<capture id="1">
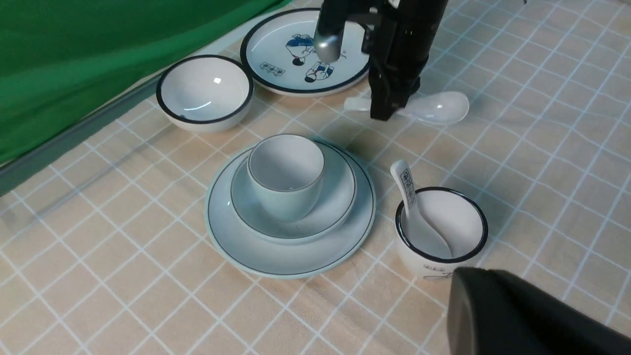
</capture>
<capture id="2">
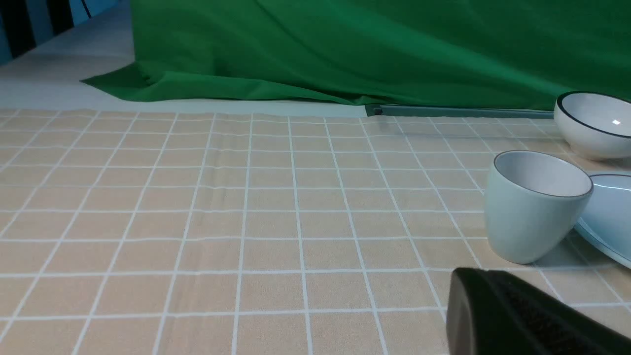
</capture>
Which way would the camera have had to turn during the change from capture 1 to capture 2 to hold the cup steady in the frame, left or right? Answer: right
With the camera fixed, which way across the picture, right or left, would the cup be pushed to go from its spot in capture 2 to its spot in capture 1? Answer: left
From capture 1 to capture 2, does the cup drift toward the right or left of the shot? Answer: right
